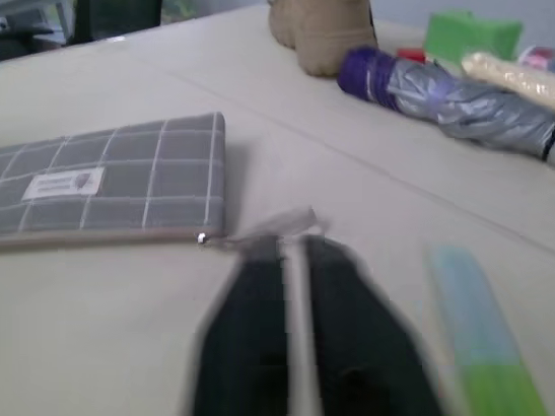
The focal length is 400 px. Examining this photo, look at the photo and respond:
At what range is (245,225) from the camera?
26.8cm

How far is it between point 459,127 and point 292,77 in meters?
0.215

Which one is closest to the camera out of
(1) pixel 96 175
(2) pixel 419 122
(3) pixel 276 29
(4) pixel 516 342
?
(4) pixel 516 342

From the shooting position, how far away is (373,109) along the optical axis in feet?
1.354

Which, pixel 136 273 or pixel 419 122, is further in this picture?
pixel 419 122

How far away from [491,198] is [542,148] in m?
0.072

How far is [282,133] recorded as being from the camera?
0.373m

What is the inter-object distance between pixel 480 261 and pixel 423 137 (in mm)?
154

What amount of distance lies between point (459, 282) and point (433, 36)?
0.411 metres

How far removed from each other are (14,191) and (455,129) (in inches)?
13.80

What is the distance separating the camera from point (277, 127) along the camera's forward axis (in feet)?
1.260

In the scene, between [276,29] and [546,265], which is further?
[276,29]

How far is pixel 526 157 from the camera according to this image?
33.4 cm

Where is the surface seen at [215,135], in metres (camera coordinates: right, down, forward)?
(-0.047, -0.055, 0.304)

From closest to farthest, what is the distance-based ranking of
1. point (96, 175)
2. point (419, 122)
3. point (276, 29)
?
point (96, 175) < point (419, 122) < point (276, 29)

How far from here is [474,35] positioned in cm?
47.9

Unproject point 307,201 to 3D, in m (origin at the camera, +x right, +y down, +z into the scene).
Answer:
(0.022, -0.005, 0.289)

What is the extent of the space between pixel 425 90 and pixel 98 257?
0.305m

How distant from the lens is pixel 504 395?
0.171m

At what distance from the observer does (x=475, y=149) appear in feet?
1.129

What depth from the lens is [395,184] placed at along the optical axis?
0.307 metres

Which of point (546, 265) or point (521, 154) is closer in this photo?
point (546, 265)

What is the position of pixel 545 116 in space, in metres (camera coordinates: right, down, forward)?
(0.205, -0.070, 0.317)
